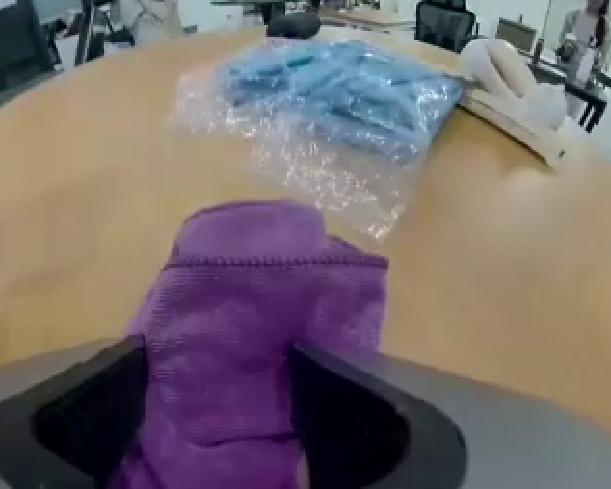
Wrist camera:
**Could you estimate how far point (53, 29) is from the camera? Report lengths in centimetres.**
About 204.4 centimetres

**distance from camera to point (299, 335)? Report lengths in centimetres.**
About 10.8 centimetres

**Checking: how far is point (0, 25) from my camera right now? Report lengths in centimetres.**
About 158.0 centimetres

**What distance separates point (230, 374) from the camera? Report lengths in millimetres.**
About 101 millimetres

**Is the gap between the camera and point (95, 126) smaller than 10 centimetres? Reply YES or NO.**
NO

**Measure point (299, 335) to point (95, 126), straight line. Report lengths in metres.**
About 0.325 metres

